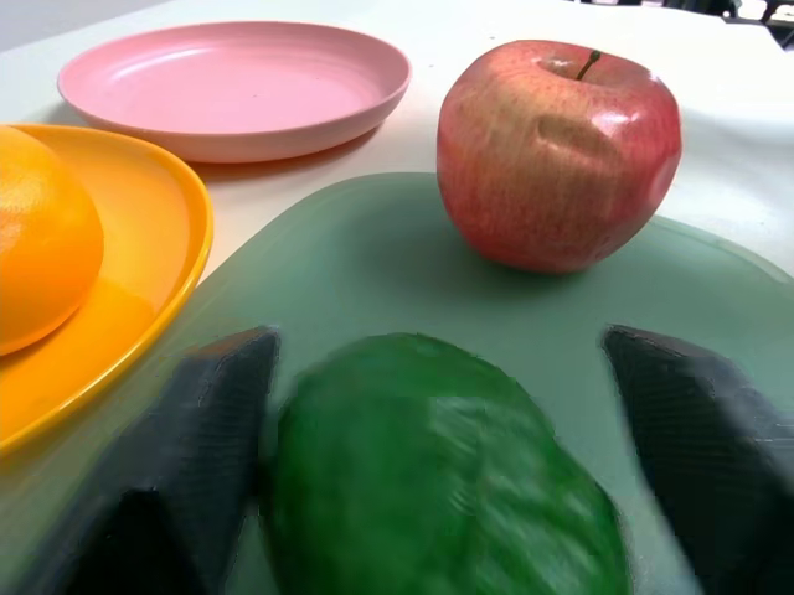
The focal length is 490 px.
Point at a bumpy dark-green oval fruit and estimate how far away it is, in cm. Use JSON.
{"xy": [423, 477], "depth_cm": 6.4}
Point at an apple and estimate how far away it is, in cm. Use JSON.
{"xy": [561, 133], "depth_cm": 13.5}
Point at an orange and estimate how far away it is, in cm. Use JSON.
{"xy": [51, 226], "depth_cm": 12.9}
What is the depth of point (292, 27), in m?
0.35
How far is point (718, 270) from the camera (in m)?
0.19
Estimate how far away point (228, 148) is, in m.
0.22
